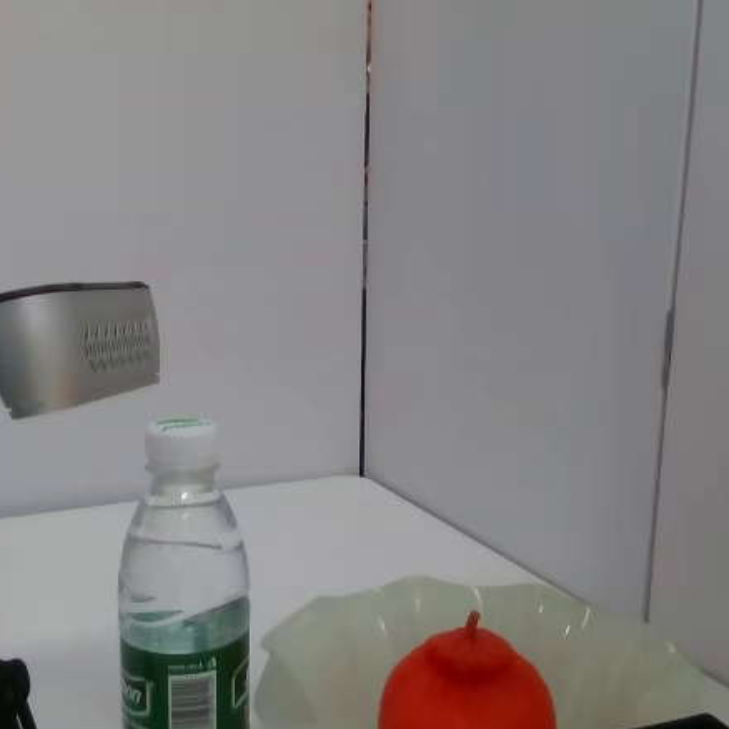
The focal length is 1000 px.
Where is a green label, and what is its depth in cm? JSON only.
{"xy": [192, 703], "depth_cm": 44.6}
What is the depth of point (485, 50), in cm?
74.4
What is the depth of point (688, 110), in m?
0.57
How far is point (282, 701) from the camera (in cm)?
47.4
